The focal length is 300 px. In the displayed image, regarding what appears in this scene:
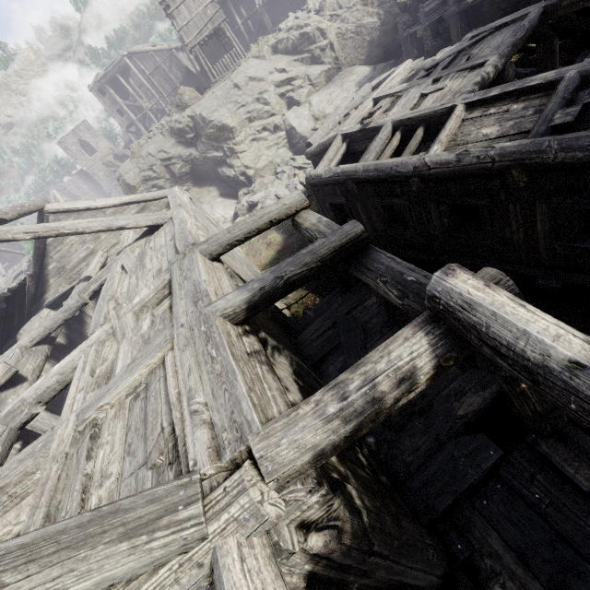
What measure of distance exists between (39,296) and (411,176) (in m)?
15.7

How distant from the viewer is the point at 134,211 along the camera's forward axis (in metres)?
13.1

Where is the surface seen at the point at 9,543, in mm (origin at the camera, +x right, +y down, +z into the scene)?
(-1687, 1469, 1744)

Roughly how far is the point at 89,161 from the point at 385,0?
5130cm

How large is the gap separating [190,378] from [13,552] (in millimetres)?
1618

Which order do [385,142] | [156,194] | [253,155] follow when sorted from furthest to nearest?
[253,155], [156,194], [385,142]

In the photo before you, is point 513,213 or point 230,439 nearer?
point 230,439

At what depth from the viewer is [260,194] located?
17.8 meters

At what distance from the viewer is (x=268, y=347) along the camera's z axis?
171 inches

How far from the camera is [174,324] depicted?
4.11 metres

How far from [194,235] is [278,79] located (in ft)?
57.2

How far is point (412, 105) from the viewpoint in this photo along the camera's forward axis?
9.16 metres

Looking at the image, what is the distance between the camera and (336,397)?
2176 mm

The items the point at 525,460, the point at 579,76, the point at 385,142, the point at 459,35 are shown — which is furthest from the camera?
the point at 459,35

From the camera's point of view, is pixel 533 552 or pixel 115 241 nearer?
pixel 533 552

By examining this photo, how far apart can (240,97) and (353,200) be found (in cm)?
1490

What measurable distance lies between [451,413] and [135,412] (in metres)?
4.34

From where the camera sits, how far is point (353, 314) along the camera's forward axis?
21.8 feet

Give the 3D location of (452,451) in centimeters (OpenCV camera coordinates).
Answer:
(214, 213, 402)

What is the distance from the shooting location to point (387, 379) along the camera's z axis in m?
2.17

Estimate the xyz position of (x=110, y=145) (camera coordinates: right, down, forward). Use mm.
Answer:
(-32327, -26200, 51594)

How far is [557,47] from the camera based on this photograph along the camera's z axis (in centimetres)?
895

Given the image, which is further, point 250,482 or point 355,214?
point 355,214
